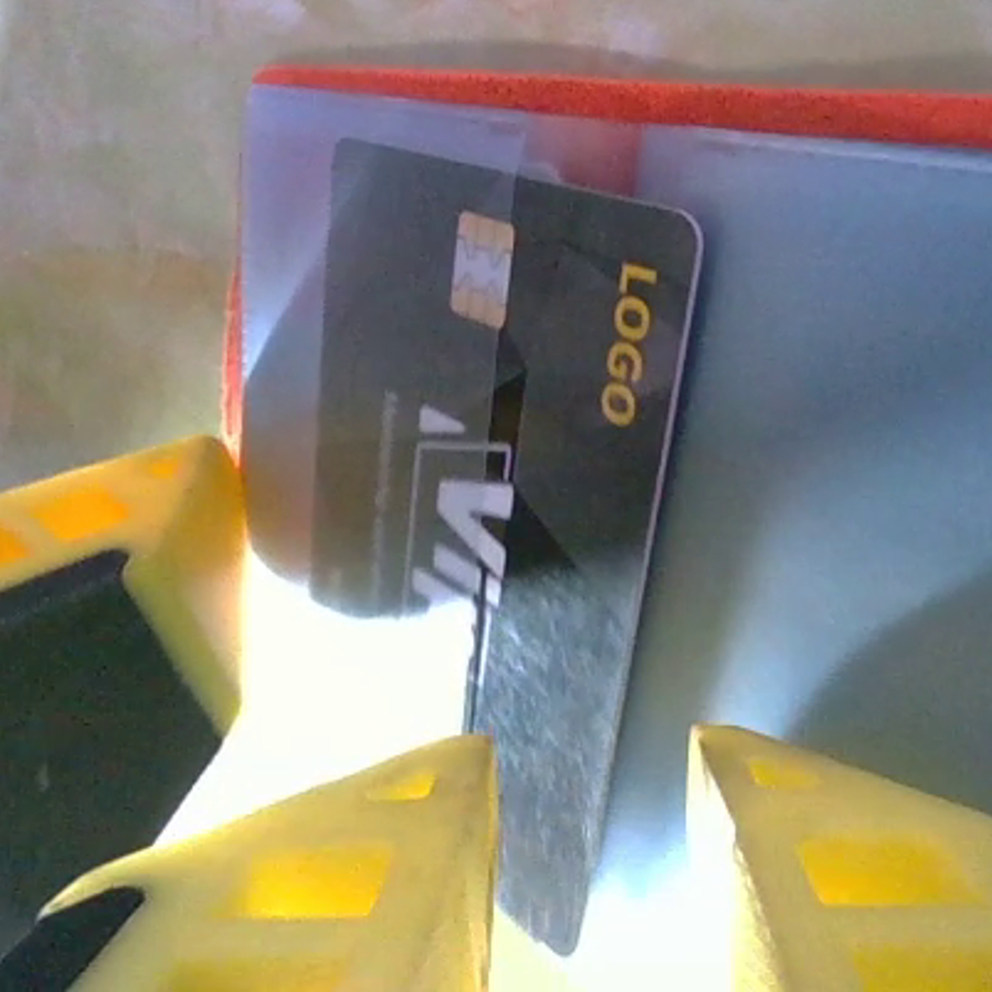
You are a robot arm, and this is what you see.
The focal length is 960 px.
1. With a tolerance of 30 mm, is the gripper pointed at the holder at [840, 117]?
no
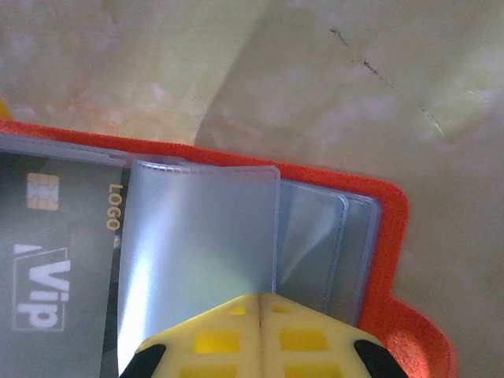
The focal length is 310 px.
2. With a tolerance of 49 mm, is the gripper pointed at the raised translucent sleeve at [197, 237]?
yes
